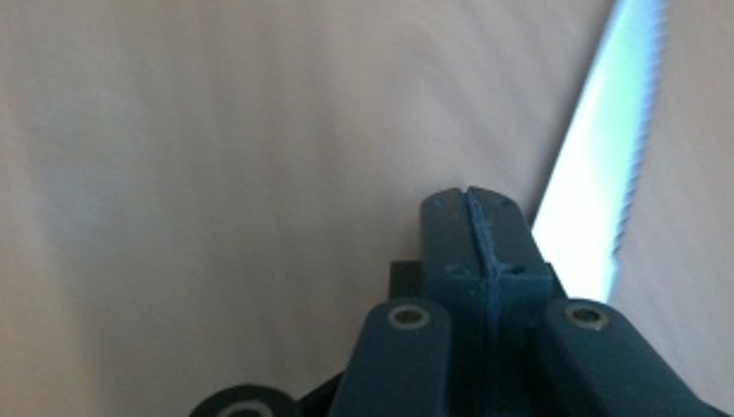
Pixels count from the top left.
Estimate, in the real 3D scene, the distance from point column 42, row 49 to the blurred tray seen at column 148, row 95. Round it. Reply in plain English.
distance from point column 42, row 49 to the blurred tray seen at column 148, row 95 is roughly 3 centimeters
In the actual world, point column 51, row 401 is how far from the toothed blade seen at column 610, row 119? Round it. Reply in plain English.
The toothed blade seen at column 610, row 119 lies at a distance from point column 51, row 401 of about 13 centimeters.
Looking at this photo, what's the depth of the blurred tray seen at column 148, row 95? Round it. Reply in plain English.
The blurred tray seen at column 148, row 95 has a depth from the camera of 12 centimeters.
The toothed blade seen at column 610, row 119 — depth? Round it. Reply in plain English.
The range from the camera to the toothed blade seen at column 610, row 119 is 11 centimeters.
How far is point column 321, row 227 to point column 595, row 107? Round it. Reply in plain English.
The vector from point column 321, row 227 to point column 595, row 107 has a length of 7 centimeters.
